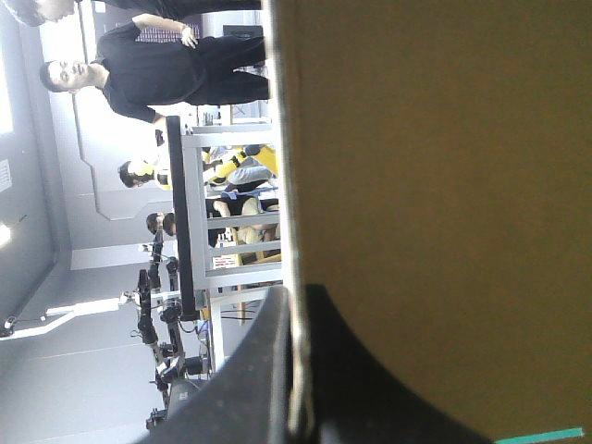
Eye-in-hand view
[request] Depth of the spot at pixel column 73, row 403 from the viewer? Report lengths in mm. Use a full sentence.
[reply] The range from the camera to the spot at pixel column 73, row 403 is 3278 mm.
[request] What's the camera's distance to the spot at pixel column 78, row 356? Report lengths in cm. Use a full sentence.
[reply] In this image, the depth of the spot at pixel column 78, row 356 is roughly 370.8 cm.
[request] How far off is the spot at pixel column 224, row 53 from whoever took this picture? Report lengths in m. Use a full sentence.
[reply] The camera sees the spot at pixel column 224, row 53 at a depth of 2.666 m.
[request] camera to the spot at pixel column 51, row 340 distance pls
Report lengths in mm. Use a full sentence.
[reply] From where the picture was taken, the spot at pixel column 51, row 340 is about 3868 mm away.
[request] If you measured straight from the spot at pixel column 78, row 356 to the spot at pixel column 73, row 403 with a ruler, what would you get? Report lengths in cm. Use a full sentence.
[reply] From the spot at pixel column 78, row 356 to the spot at pixel column 73, row 403 it is 49.8 cm.
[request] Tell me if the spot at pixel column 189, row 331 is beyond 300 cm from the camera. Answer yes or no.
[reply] no
